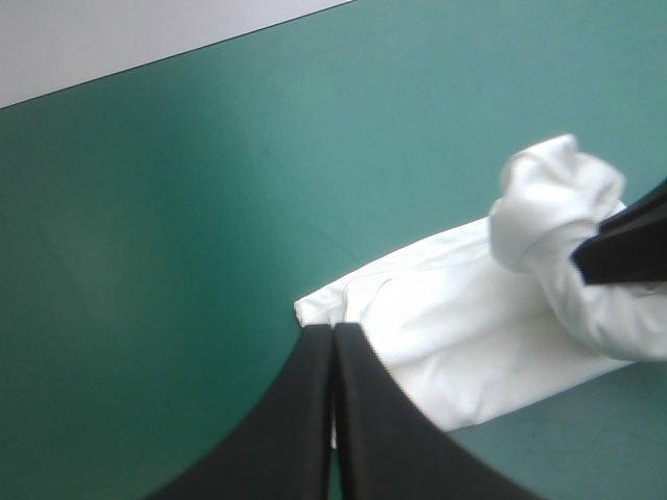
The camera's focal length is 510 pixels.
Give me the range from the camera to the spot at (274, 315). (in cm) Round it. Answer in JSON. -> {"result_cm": 42}
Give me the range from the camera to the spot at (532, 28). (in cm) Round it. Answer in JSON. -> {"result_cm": 52}
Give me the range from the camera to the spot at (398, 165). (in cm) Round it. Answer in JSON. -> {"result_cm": 47}
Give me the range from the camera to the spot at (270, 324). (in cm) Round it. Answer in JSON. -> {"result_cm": 42}
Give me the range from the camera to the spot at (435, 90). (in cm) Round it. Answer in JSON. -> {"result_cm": 50}
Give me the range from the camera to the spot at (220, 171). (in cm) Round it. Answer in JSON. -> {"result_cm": 48}
